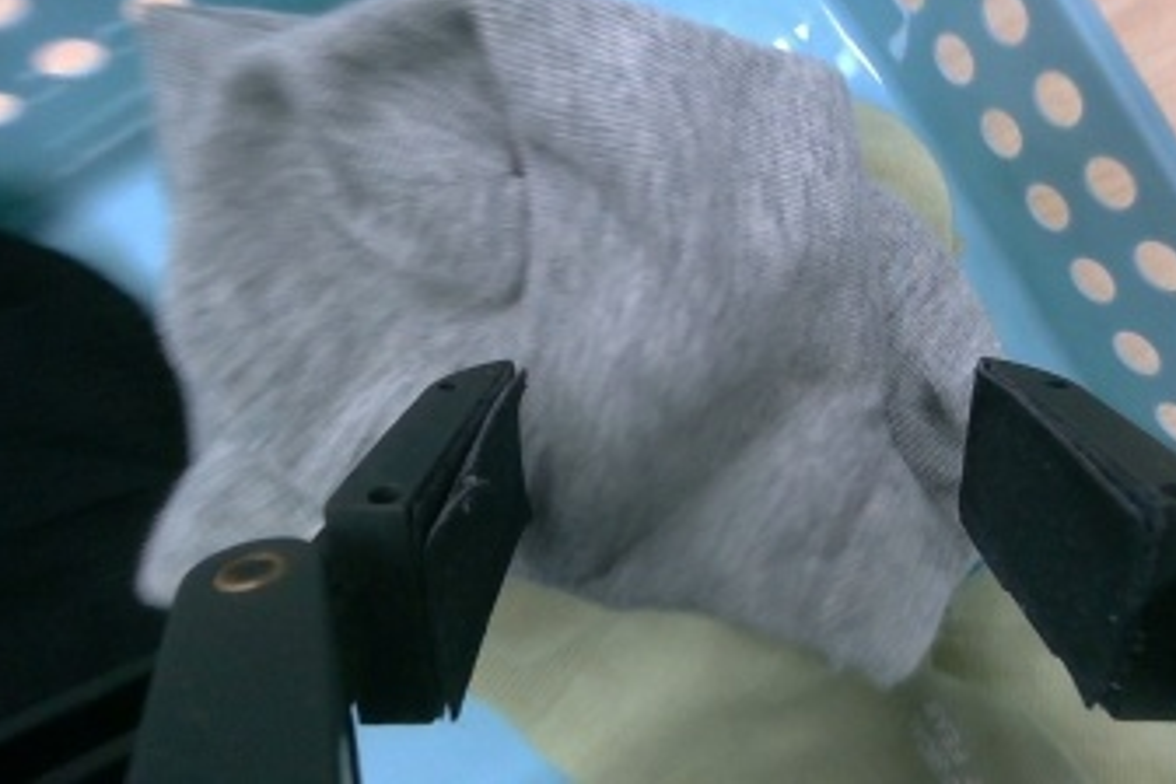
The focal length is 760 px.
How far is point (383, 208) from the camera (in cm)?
10.5
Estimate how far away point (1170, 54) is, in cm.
15.5
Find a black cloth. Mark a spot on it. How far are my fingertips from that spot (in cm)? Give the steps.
Where the fingertips would meet: pixel (737, 414), depth ≈ 11.4 cm
Black cloth: pixel (57, 404), depth ≈ 12.4 cm
Forward = object depth − fingertip depth = 12.4 − 11.4 = 1.0 cm
Right of the fingertips ≈ -11.1 cm
Down from the fingertips ≈ -0.1 cm
Total distance = √(forward² + right² + down²) = √(1.0² + (-11.1)² + (-0.1)²) = 11.1 cm
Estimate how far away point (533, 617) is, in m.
0.14
